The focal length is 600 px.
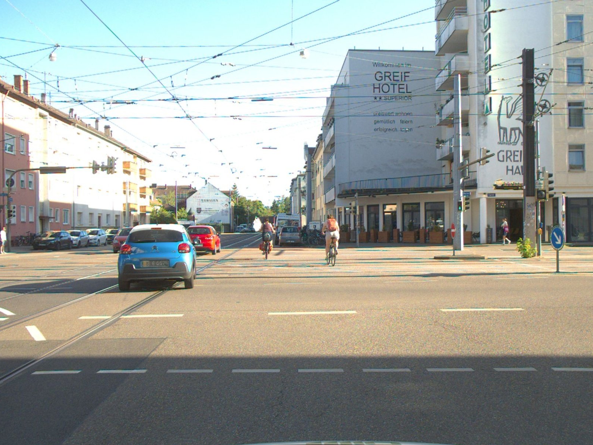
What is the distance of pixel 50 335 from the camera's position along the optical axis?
27.0 feet

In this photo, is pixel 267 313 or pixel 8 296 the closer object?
pixel 267 313

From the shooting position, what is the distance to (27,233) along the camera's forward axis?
5260 cm

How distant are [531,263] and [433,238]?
2267cm

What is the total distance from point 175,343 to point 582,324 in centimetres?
583

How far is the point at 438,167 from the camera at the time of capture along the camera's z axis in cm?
5231

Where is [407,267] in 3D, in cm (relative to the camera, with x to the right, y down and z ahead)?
(359, 140, 1930)

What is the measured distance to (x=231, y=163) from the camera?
41528mm

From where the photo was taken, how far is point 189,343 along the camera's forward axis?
24.8ft

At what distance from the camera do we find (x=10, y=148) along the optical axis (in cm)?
4979

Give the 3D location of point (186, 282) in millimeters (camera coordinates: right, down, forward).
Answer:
(-2468, 1278, 13540)

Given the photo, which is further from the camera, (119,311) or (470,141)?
(470,141)

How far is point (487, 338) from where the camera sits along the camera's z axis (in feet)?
25.3

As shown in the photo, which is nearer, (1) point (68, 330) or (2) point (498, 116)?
(1) point (68, 330)

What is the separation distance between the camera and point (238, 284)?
47.9 feet

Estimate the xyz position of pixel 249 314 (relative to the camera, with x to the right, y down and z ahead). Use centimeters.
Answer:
(-77, 144, 993)

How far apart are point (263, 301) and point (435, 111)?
44008mm

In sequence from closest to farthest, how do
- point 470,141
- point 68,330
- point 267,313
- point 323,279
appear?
point 68,330
point 267,313
point 323,279
point 470,141

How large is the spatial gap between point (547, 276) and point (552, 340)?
8.44 m

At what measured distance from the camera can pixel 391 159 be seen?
52104mm

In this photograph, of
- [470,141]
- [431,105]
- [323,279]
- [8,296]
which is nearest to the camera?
[8,296]

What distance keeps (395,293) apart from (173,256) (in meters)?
4.91

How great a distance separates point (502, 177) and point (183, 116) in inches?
1012
